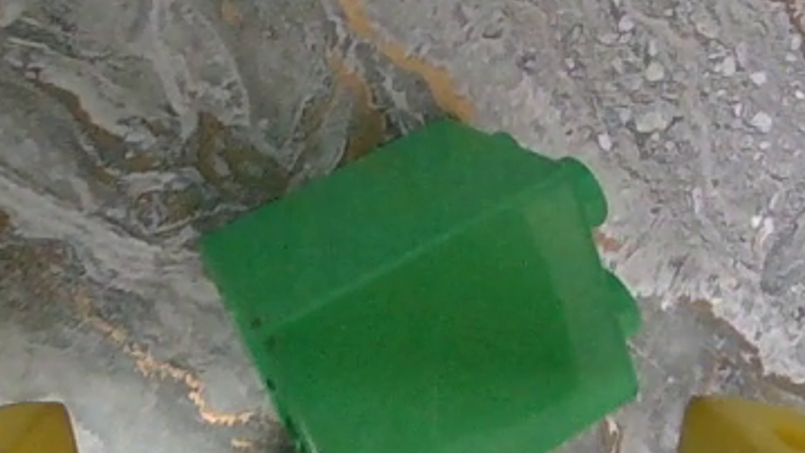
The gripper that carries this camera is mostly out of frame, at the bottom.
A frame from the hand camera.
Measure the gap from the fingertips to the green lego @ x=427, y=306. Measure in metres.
0.016m
